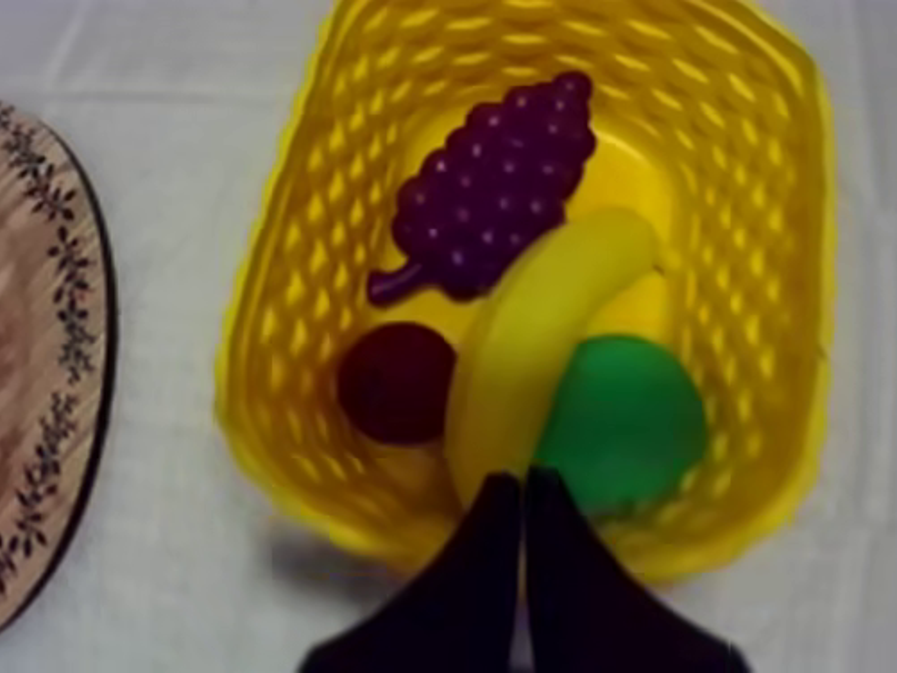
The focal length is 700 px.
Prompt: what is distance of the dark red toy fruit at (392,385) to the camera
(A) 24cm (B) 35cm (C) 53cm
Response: (A) 24cm

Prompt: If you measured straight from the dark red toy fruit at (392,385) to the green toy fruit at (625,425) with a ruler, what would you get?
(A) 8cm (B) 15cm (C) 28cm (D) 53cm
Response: (A) 8cm

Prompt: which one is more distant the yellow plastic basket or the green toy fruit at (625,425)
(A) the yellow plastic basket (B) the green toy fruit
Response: (A) the yellow plastic basket

